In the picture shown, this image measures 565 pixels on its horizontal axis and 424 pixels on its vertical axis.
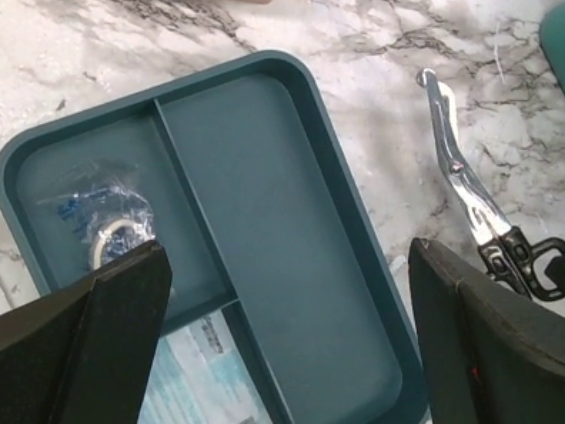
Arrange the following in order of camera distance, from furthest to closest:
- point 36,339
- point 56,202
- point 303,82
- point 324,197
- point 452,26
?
point 452,26 > point 324,197 > point 303,82 > point 56,202 > point 36,339

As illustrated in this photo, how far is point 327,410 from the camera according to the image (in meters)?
0.311

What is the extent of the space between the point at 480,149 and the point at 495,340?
0.286 metres

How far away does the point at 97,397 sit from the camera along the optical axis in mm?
103

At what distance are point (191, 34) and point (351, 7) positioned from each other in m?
0.097

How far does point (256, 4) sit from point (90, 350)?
248 millimetres

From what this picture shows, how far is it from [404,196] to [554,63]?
0.473 feet

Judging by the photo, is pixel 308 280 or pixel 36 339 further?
pixel 308 280

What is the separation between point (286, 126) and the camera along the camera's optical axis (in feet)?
1.001

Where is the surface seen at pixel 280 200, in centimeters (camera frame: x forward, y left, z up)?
(30.4, 0.1, 0.6)

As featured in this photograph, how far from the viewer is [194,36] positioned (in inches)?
11.58

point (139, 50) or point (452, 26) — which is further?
point (452, 26)

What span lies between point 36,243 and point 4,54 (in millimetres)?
91

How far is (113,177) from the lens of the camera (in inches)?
10.85

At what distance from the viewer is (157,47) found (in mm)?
288

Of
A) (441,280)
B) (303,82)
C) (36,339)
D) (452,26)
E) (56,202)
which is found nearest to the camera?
(36,339)

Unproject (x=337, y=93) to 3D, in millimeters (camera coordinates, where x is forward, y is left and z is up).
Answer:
(318, -32, 68)

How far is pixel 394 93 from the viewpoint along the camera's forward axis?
329 millimetres

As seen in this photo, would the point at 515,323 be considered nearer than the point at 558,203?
Yes

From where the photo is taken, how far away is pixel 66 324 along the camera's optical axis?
0.302 ft

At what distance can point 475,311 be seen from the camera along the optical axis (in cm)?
9.3

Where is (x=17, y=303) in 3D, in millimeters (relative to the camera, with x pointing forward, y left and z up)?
(268, 123, -42)

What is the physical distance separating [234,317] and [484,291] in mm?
205
